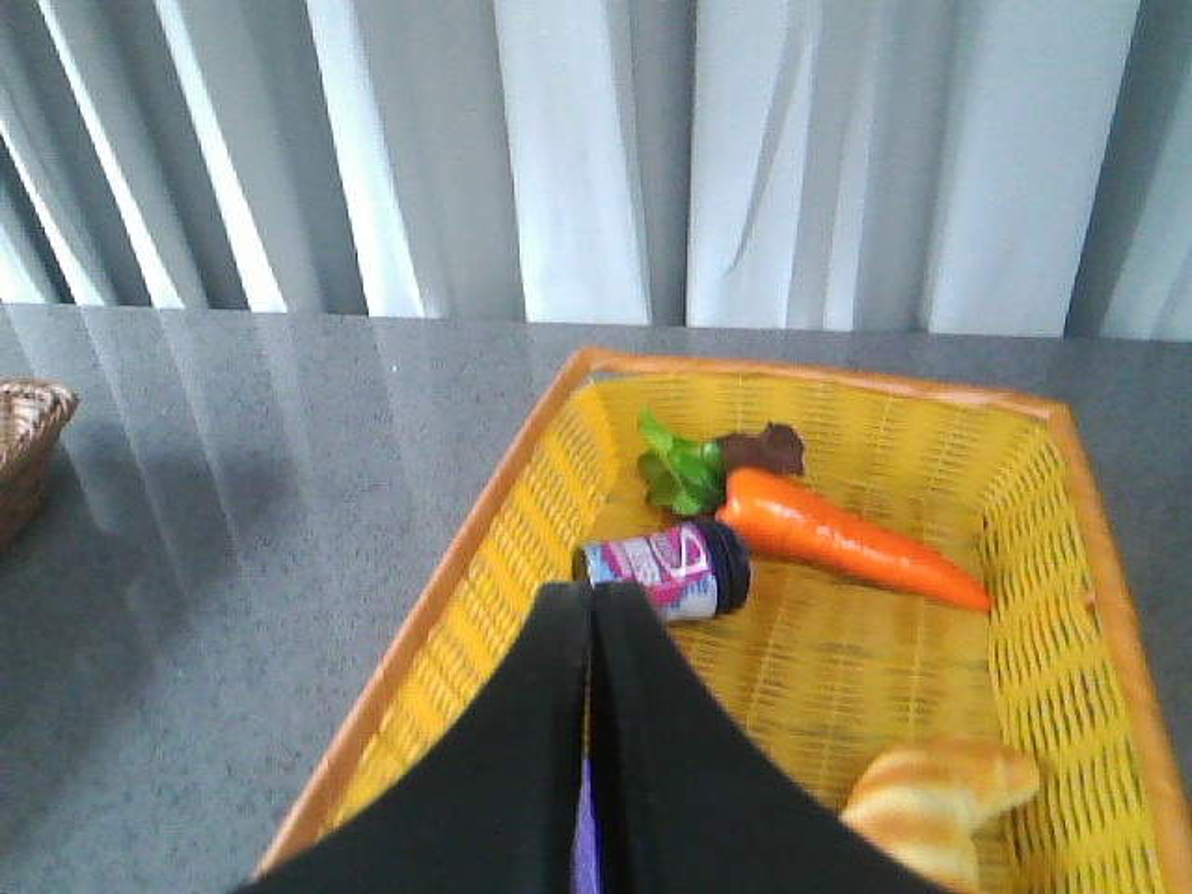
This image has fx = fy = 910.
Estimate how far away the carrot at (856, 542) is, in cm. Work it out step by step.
True size ~ 13.0 cm
Edges: (726, 499), (979, 584)
Apparent size = sqrt((979 - 726)**2 + (584 - 499)**2) = 267 px
Depth = focal length * true size / apparent size = 910 * 13.0 / 267 = 44.3 cm
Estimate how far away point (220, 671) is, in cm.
46.7
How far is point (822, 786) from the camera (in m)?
0.393
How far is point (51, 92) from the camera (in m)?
0.732
